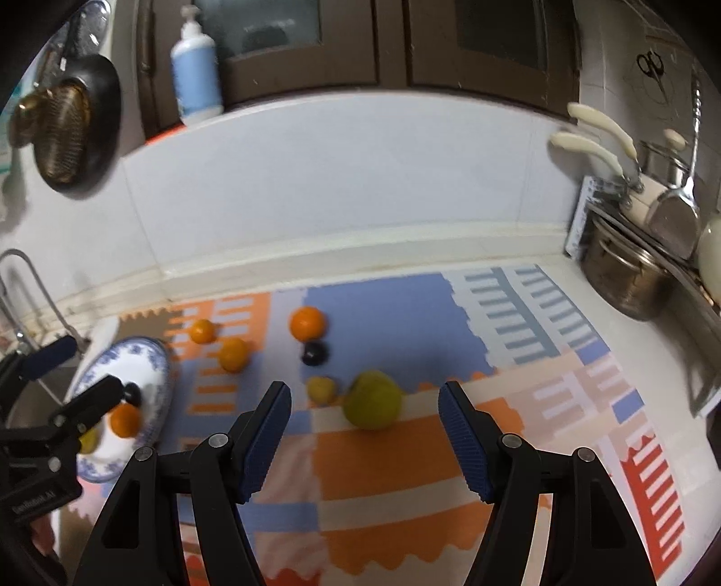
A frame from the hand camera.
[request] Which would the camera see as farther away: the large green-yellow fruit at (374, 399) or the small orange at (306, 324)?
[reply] the small orange
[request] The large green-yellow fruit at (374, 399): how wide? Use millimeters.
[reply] approximately 43 mm
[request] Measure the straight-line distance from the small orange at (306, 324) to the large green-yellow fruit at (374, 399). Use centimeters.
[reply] approximately 12.0 cm
